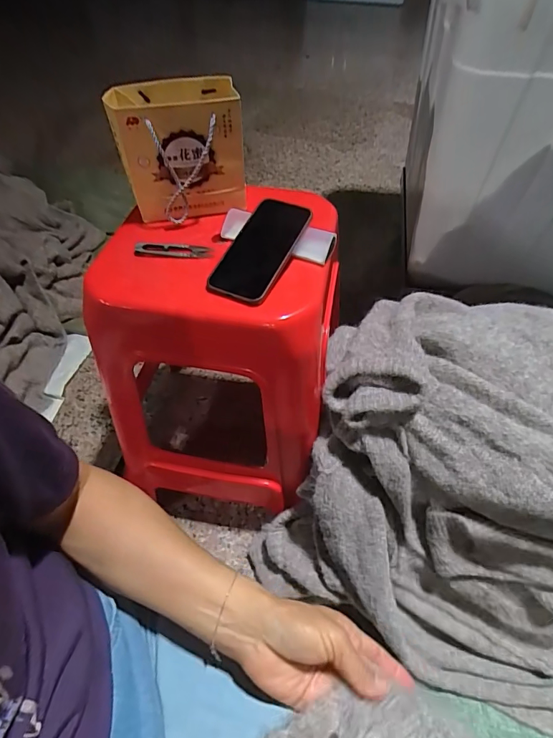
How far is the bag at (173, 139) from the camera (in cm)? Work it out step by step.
Opposite edges: (177, 77), (177, 219)
Physical span across the view ≈ 19.4 cm
Span in pixels = 219 − 77 = 142 px
Focal length ≈ 420 px
Distance from the camera = focal length × physical span ÷ span in pixels = 420 × 19.4 ÷ 142 = 57.4 cm
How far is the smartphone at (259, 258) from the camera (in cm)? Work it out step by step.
Opposite edges: (293, 204), (230, 297)
Physical span across the view ≈ 14.1 cm
Span in pixels = √((293 − 230)² + (297 − 204)²) = 112 px
Distance from the camera = focal length × physical span ÷ span in pixels = 420 × 14.1 ÷ 112 = 52.9 cm
